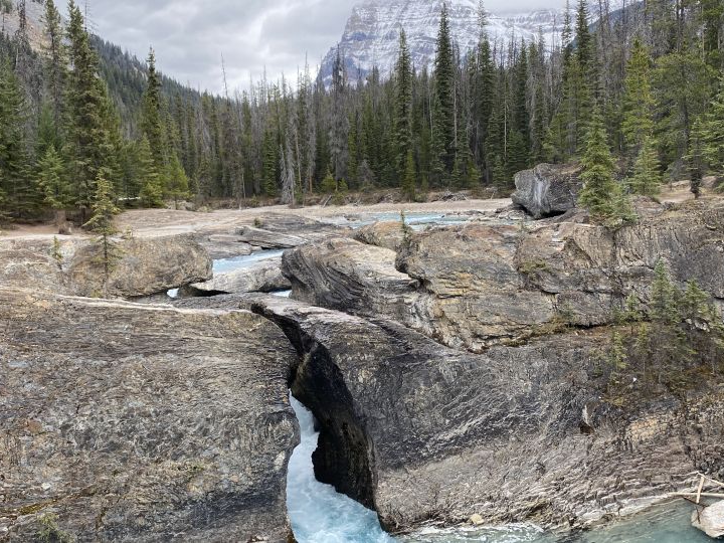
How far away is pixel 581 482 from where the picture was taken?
1336cm

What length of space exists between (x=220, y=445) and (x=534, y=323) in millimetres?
9122

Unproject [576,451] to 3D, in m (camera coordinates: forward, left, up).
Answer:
(13.93, -5.26, -4.43)

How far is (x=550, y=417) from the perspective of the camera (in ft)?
47.3

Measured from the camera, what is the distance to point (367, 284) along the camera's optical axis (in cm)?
1659

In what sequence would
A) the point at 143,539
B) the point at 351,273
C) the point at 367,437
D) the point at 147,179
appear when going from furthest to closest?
the point at 147,179 > the point at 351,273 > the point at 367,437 > the point at 143,539

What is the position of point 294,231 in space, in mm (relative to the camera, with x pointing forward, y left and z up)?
(36554, 4448, 2592)

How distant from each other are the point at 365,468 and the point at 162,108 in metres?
73.4

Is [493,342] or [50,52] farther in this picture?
[50,52]

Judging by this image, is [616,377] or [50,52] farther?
[50,52]

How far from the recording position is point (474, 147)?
230 feet

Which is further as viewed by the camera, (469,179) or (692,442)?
(469,179)

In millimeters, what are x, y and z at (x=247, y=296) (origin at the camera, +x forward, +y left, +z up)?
(17788, 3640, -783)

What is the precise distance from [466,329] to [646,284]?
5.81m

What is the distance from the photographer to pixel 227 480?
12326mm

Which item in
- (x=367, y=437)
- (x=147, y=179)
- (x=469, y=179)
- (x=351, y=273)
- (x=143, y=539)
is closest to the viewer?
(x=143, y=539)

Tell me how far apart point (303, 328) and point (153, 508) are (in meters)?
5.20

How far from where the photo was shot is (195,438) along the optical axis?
488 inches

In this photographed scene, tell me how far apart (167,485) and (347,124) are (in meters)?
66.3

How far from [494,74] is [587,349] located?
60.4 meters

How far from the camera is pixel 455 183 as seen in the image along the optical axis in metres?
62.6

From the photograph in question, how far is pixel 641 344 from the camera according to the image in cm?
1534

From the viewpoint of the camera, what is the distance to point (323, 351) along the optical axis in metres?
13.9
